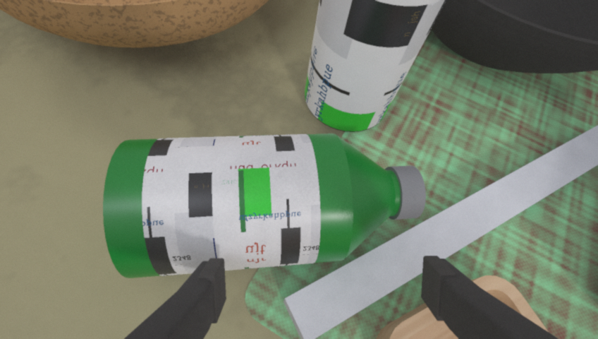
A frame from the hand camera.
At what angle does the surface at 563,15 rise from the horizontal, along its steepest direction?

41 degrees

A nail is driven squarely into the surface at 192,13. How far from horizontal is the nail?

6 degrees

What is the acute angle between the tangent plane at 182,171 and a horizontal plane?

2 degrees

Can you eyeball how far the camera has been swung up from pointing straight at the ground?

29 degrees

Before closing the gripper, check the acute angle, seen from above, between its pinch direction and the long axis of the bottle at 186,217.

5 degrees

